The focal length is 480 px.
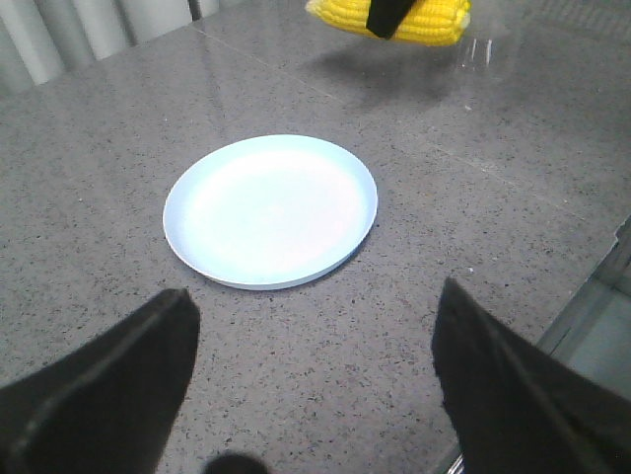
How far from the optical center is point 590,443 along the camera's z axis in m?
0.065

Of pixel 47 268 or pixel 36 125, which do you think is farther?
pixel 36 125

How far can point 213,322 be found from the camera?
1.172ft

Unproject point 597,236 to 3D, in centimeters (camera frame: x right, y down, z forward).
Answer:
(22.5, 1.7, 38.9)

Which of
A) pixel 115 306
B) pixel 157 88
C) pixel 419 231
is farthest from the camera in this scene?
pixel 157 88

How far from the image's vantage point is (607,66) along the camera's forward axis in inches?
22.16

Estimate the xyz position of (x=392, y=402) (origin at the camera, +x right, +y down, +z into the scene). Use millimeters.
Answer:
(48, 118, 306)

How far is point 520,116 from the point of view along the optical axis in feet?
1.668

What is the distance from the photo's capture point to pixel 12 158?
52.3 cm

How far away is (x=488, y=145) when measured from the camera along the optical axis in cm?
47.8

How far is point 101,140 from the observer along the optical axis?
53.4cm

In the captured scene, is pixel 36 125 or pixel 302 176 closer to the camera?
pixel 302 176

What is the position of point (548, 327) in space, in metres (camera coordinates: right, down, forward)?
(0.160, 0.077, 0.337)

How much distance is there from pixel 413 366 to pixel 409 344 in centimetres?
1.7

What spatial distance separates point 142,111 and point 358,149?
266 mm

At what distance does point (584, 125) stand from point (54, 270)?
1.677ft

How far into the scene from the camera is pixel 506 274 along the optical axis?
0.369 metres

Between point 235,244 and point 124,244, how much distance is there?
0.322 ft

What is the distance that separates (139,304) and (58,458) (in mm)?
325

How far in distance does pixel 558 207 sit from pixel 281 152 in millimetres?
257

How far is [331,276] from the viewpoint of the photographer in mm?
379

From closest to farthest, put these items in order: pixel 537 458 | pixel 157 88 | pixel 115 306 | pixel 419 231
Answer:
1. pixel 537 458
2. pixel 115 306
3. pixel 419 231
4. pixel 157 88

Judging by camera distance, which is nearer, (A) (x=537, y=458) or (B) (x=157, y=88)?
(A) (x=537, y=458)
